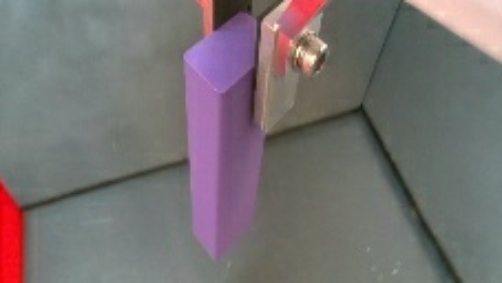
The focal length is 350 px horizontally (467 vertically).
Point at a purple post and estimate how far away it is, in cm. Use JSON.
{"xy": [224, 144], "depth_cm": 14.8}
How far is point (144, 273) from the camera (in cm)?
29.1
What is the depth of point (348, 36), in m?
0.355
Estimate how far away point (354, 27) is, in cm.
35.5
